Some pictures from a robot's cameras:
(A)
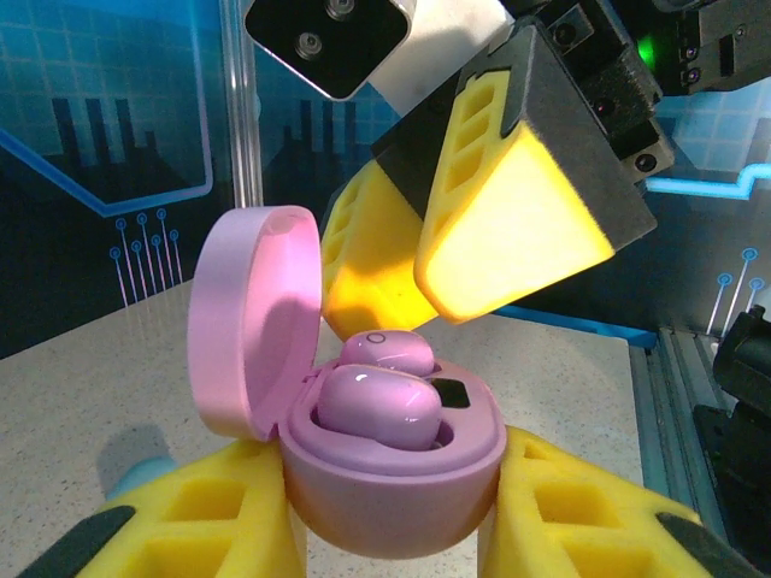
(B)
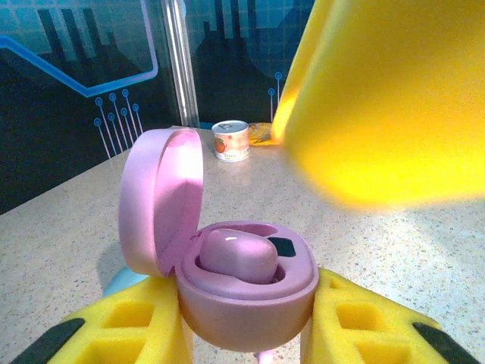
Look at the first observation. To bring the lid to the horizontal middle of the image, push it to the right.
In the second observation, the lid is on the left.
